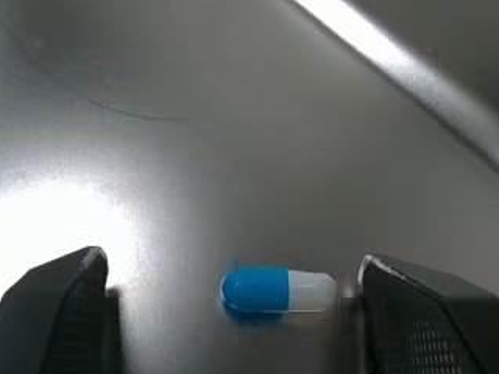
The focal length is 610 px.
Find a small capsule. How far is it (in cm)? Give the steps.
Location: (253, 289)
Edges: (220, 289), (336, 289)
Span in pixels = 336 - 220 = 116 px
Real span: about 2.0 cm
Depth = focal length * real span / span in pixels = 610 * 2.0 / 116 = 10.5 cm
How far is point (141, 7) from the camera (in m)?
0.136
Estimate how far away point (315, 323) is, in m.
0.106
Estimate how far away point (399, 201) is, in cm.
11.5
